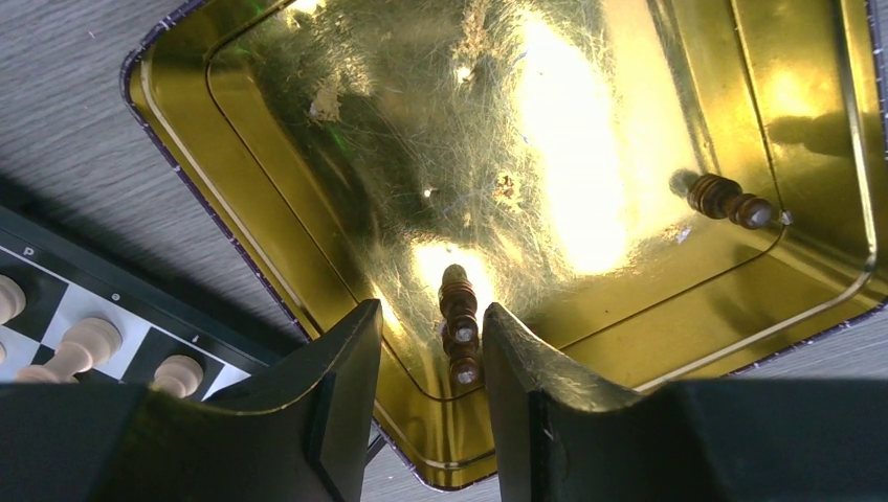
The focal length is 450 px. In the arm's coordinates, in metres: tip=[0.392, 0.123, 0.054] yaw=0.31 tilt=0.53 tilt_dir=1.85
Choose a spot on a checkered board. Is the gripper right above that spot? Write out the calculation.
Checkered board: at (69, 297)
Where the gripper would land: (428, 270)
Error right in the picture ≈ -0.134 m
Error up in the picture ≈ -0.004 m
Picture right, in the arm's axes = (cos(yaw), sin(yaw)) = (cos(0.31), sin(0.31)) = (0.952, 0.305)
Picture up, in the arm's axes = (-sin(yaw), cos(yaw)) = (-0.305, 0.952)
Move = error right · picture right + error up · picture up = -0.134 · (0.952, 0.305) + (-0.004) · (-0.305, 0.952) = (-0.126, -0.045) m
Target = tip + move = (0.392, 0.123) + (-0.126, -0.045) = (0.266, 0.078) m
Length of the move = √((-0.126)² + (-0.045)²) = 0.134 m
Lined up (within 0.02 m)? 0.134 ≥ 0.02, so no
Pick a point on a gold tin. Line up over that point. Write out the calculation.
Gold tin: at (402, 136)
Where the gripper would land: (428, 270)
Error right in the picture ≈ -0.009 m
Error up in the picture ≈ 0.053 m
Picture right, in the arm's axes = (cos(yaw), sin(yaw)) = (cos(0.31), sin(0.31)) = (0.952, 0.305)
Picture up, in the arm's axes = (-sin(yaw), cos(yaw)) = (-0.305, 0.952)
Move = error right · picture right + error up · picture up = -0.009 · (0.952, 0.305) + 0.053 · (-0.305, 0.952) = (-0.025, 0.048) m
Target = tip + move = (0.392, 0.123) + (-0.025, 0.048) = (0.367, 0.171) m
Length of the move = √((-0.025)² + 0.048²) = 0.054 m
Lined up before moving (within 0.02 m)? 0.054 ≥ 0.02, so no
